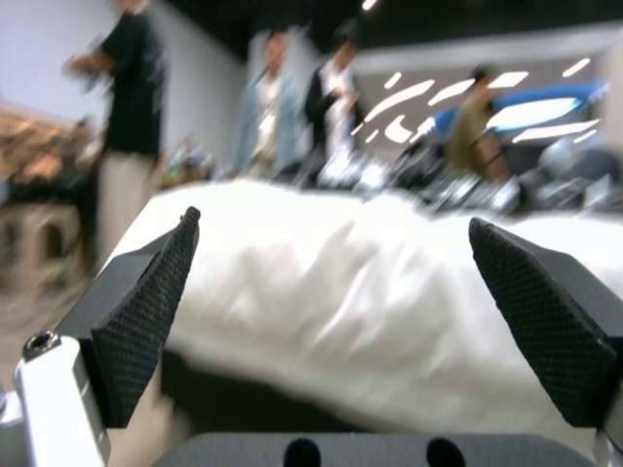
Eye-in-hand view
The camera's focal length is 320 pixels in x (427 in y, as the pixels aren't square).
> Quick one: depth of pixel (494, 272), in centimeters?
About 10.9cm.
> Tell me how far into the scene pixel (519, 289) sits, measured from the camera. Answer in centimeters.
About 9.4cm.
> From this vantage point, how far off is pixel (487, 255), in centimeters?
About 11.2cm.
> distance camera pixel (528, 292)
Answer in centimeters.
About 8.9cm.
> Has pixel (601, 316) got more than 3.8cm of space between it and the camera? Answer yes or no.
Yes.
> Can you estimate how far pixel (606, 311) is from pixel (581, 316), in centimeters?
About 0.6cm.
